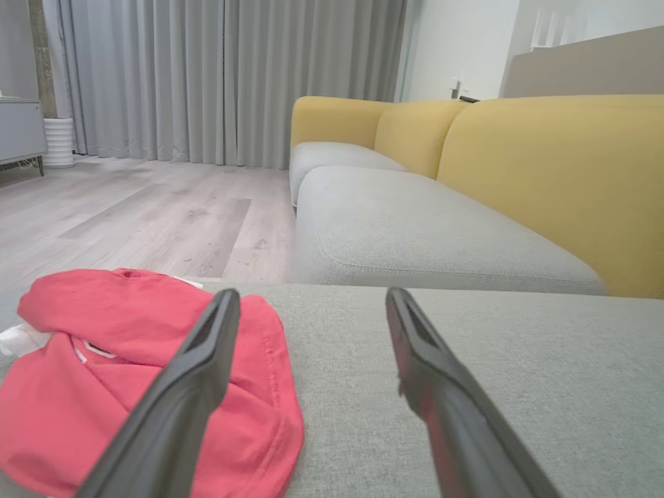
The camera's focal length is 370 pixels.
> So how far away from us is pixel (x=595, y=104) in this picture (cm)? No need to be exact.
92 cm
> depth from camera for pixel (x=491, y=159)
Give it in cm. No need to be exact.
128 cm
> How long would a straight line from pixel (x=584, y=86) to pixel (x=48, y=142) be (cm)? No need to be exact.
318 cm
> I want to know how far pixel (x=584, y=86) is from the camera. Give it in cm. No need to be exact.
132 cm
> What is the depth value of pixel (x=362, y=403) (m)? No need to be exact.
0.25 m
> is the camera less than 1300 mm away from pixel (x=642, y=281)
yep
